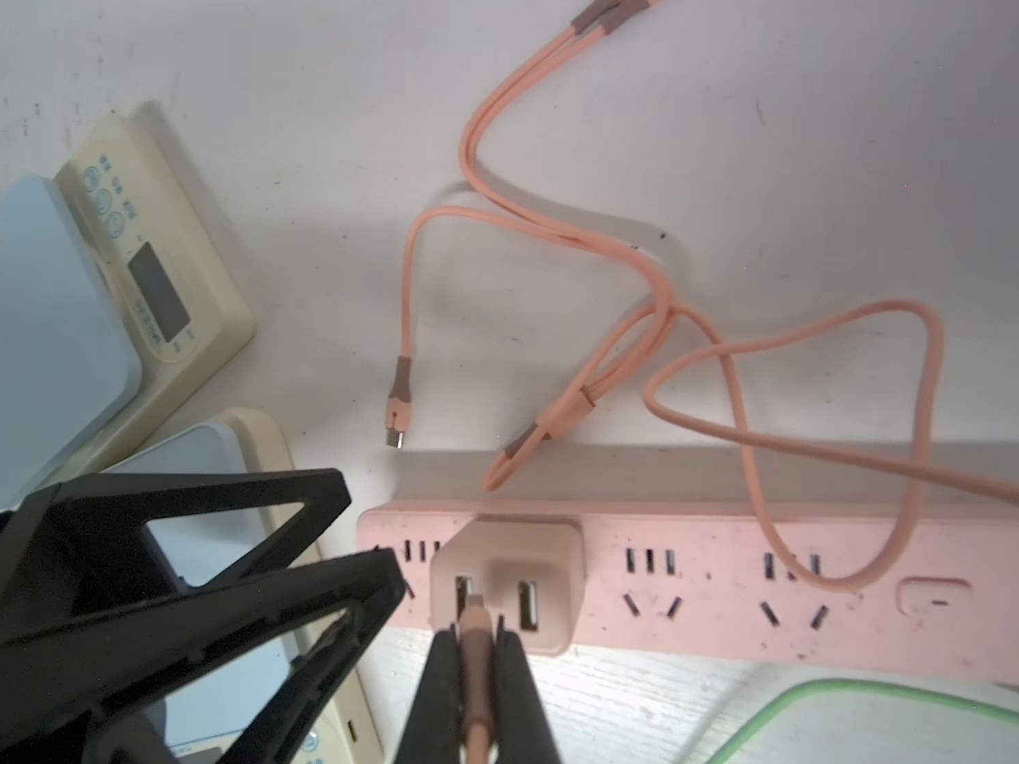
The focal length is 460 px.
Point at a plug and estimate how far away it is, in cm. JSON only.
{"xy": [509, 561], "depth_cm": 13.5}
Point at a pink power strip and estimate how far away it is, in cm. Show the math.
Position in the image: (987, 607)
Edges: (725, 657), (738, 508)
Size in pixels = √((738 − 725)² + (657 − 508)²) = 150 px
Actual size ≈ 4.8 cm
Depth = focal length × actual size / size in pixels = 460 × 4.8 / 150 = 14.7 cm
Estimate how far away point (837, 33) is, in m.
0.17
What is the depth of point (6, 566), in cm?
9.7
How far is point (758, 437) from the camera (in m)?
0.17
